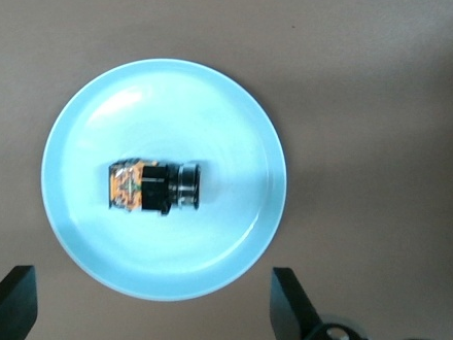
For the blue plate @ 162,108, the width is 19 cm.
